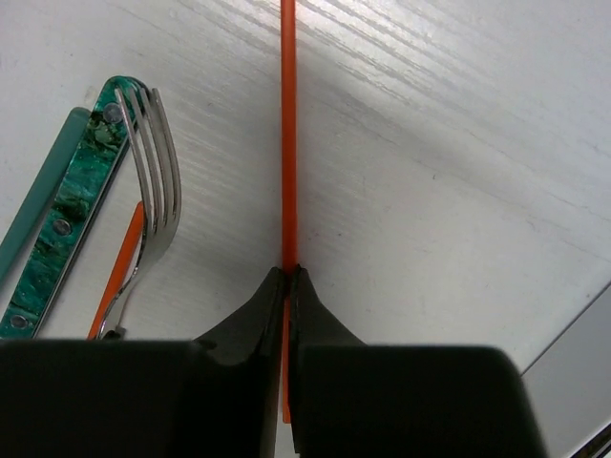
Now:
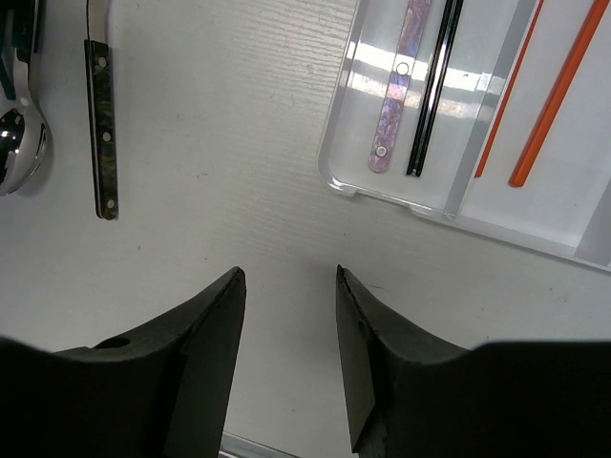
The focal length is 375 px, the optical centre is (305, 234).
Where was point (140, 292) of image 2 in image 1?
out of view
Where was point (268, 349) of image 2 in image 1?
out of view
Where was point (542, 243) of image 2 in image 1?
out of view
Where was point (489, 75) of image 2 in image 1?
out of view
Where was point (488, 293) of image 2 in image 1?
out of view
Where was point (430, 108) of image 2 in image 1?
out of view
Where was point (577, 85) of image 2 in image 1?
out of view
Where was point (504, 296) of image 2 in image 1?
out of view
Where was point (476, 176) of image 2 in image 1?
out of view
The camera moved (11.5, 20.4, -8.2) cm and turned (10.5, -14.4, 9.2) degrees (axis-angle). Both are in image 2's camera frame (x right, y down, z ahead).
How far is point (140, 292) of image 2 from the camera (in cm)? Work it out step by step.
Match in image 1: out of view, so can't triangulate
Depth by eye ≈ 28.2 cm
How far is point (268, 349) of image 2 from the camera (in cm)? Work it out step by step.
Match in image 1: out of view, so can't triangulate
Depth by eye ≈ 27.4 cm
